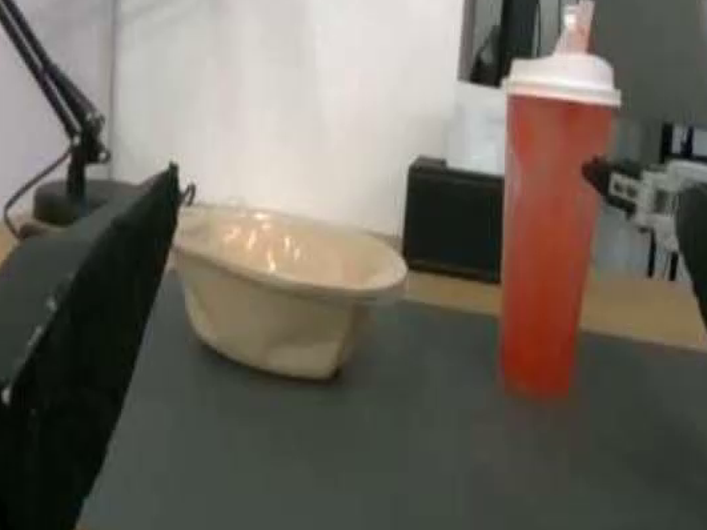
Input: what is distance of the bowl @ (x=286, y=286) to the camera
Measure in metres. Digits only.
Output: 0.430
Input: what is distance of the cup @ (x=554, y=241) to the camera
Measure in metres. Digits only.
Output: 0.463
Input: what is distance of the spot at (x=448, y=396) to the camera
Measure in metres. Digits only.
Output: 0.481
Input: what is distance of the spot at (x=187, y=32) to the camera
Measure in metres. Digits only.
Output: 0.966
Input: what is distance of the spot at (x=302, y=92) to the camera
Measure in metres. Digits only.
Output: 0.942
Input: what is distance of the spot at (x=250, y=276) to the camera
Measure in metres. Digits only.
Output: 0.435
